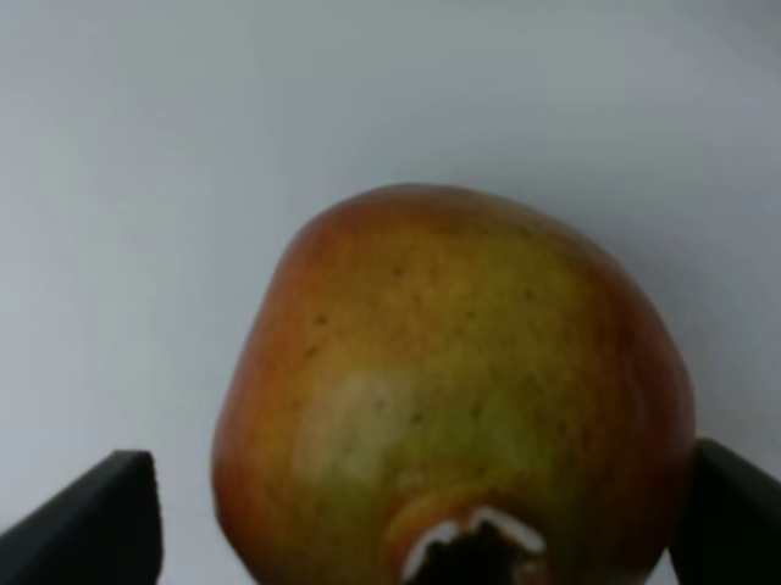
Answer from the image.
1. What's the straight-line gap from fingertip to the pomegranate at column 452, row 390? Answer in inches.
Roughly 1.4 in
